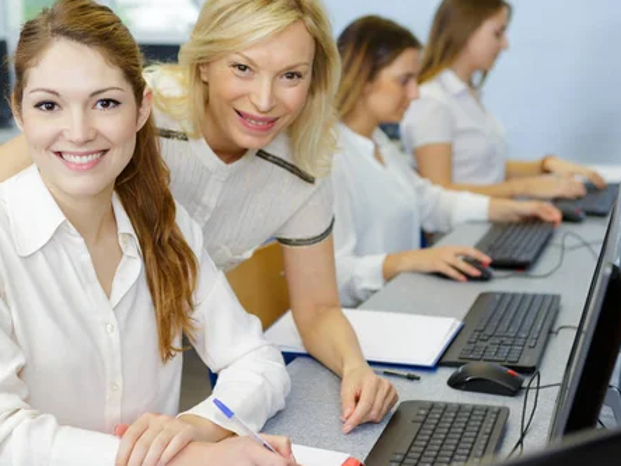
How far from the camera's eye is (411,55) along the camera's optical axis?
101 inches

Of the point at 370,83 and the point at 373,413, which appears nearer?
the point at 373,413

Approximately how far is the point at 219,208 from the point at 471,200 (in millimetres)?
1290

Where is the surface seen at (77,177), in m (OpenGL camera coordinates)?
(-0.29, 0.07, -1.19)

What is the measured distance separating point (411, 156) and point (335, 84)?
160cm

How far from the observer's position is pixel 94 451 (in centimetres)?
105

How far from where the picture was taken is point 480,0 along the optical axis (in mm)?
3215

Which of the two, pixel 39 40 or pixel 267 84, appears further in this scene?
pixel 267 84

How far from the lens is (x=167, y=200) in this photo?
1356mm

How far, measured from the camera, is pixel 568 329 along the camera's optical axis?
1.72 m

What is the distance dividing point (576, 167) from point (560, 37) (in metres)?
0.90

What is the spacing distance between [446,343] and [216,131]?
52 cm

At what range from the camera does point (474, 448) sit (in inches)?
46.3

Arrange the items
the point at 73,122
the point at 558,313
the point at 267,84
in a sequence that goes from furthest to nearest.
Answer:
the point at 558,313 > the point at 267,84 > the point at 73,122

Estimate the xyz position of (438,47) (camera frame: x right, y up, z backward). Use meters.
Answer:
(0.43, 0.63, -3.25)

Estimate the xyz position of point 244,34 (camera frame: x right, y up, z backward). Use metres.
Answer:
(-0.10, 0.30, -1.44)

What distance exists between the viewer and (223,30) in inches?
57.6

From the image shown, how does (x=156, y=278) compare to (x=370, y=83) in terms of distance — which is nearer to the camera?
(x=156, y=278)

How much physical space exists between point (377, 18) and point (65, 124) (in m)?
1.56

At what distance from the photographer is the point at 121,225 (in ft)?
4.25

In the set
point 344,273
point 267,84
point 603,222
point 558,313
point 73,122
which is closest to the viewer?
point 73,122

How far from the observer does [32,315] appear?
118 cm

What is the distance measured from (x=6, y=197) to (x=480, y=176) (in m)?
2.34
